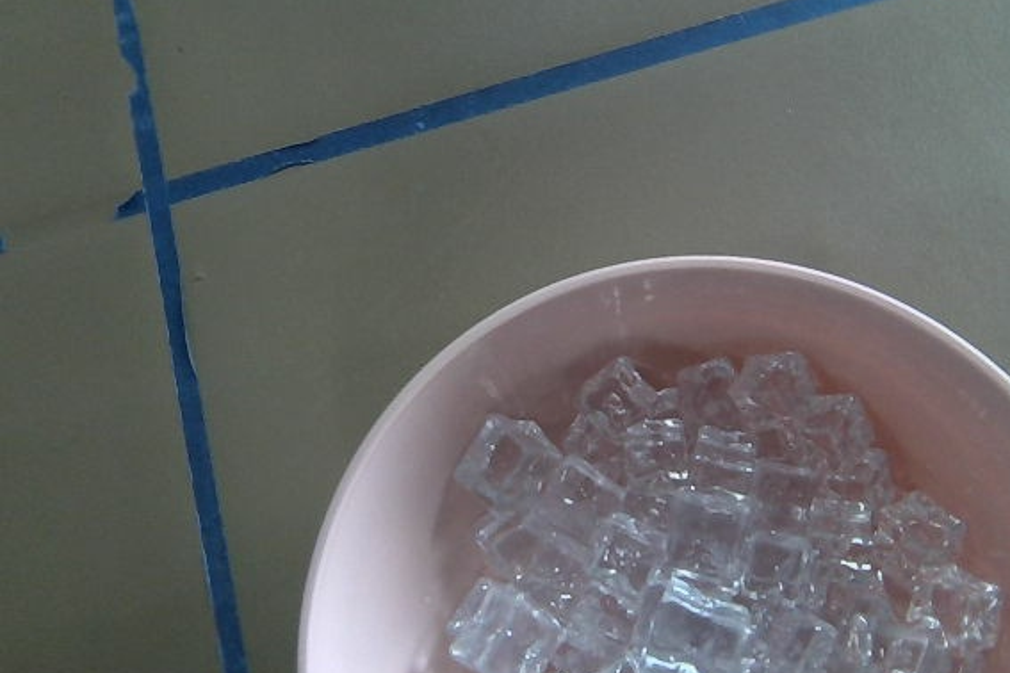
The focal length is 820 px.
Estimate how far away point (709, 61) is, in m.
0.310
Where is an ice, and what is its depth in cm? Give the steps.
Pixel: (505, 636)
Endpoints: (479, 672), (528, 598)
Size in the image = sqrt((528 - 479)^2 + (672 - 598)^2) = 89 px
True size: about 2.5 cm
Depth = focal length * true size / size in the image = 820 * 2.5 / 89 = 23.0 cm
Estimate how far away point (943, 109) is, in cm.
29.7
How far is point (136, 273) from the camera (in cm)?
33.6
